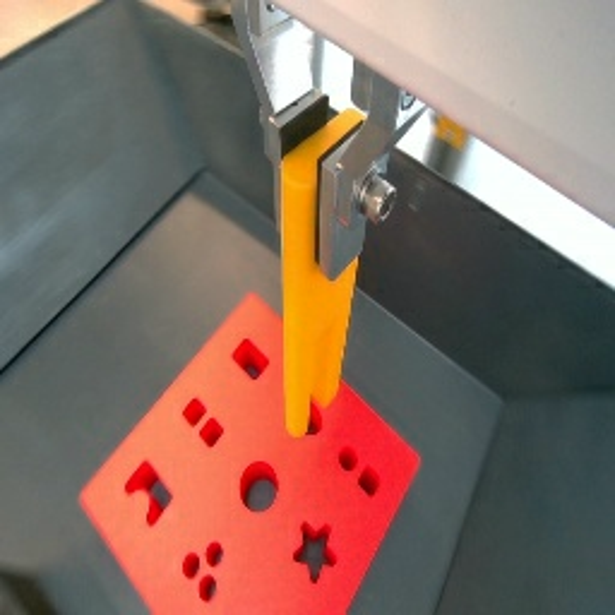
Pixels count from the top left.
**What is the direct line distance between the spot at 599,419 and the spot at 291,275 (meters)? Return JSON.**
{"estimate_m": 0.372}

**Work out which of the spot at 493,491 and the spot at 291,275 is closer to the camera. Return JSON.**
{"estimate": "spot at 291,275"}

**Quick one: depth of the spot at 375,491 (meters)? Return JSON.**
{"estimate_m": 0.358}

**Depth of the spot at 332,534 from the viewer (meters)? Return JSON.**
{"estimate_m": 0.335}

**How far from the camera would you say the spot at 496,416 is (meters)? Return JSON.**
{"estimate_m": 0.439}

